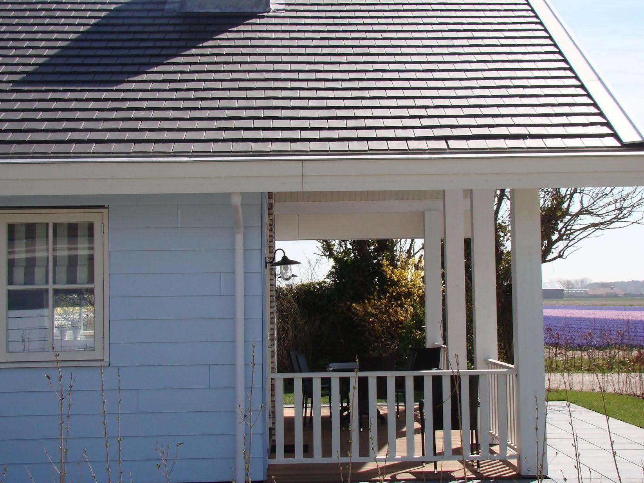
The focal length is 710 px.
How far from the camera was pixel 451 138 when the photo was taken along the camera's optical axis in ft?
19.8

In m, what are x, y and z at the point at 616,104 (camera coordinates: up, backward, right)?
(1.28, -6.60, 2.75)

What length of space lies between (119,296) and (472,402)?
332cm

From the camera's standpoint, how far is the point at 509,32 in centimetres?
819

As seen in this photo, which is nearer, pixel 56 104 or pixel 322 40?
pixel 56 104

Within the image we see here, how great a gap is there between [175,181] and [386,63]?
2.96m

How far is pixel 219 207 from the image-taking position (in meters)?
6.23

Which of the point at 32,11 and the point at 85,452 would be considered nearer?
the point at 85,452

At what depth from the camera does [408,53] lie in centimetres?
777

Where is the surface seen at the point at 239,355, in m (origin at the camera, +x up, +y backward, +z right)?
(-0.96, -5.98, -0.69)

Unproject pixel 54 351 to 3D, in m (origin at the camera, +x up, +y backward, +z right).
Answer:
(-0.69, -4.47, -1.68)

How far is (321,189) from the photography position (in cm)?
575

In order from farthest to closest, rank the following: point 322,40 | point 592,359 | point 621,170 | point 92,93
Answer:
point 592,359
point 322,40
point 92,93
point 621,170

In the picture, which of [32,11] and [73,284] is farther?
[32,11]

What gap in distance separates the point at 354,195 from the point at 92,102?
15.9ft

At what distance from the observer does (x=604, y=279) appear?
157ft

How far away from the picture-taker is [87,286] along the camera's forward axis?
612 centimetres

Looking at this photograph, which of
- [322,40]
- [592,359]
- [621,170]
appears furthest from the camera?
[592,359]

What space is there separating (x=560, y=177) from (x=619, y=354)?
12.0m

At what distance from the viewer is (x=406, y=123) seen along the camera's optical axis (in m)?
6.26

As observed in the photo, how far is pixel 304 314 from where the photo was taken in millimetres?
17056

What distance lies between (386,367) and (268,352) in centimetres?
202

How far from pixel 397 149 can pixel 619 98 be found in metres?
2.41
